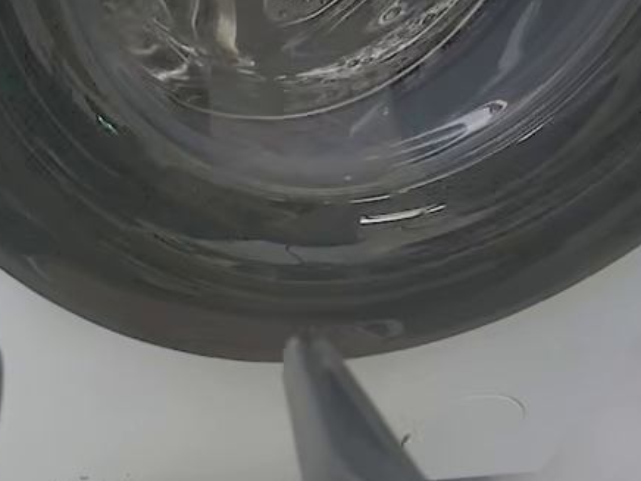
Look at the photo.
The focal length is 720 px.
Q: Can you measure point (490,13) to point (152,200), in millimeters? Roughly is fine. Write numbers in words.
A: two hundred fourteen millimetres
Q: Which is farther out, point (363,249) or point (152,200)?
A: point (363,249)
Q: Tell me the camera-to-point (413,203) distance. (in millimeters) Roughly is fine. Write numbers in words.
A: four hundred thirty-six millimetres
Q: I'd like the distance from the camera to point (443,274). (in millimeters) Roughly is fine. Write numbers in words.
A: four hundred forty-eight millimetres
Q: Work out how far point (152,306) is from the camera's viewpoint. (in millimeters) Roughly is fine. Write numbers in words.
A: three hundred ninety-one millimetres
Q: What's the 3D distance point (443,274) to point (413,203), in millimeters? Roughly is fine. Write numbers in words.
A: forty-seven millimetres
